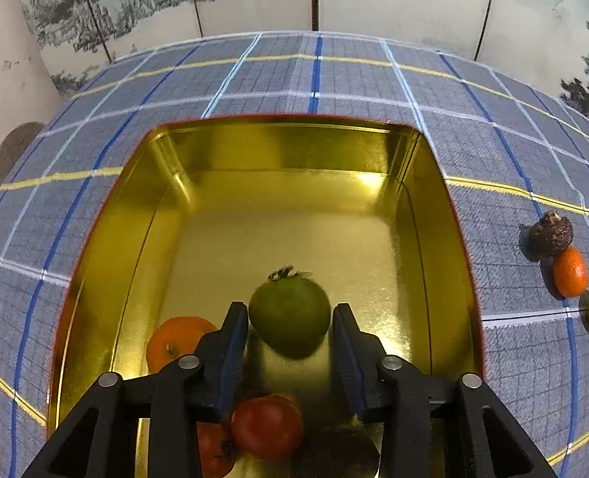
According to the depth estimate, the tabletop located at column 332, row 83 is 10.4 inches from the camera.
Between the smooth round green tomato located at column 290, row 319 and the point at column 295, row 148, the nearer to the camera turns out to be the smooth round green tomato located at column 290, row 319.
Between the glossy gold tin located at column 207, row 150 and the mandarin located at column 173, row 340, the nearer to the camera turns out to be the mandarin.
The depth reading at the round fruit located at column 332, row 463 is 3.1 inches.
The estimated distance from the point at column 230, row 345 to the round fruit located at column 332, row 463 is 2.5 inches.
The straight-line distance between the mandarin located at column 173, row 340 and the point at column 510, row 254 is 8.4 inches.
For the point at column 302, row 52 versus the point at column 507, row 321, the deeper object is the point at column 302, row 52.
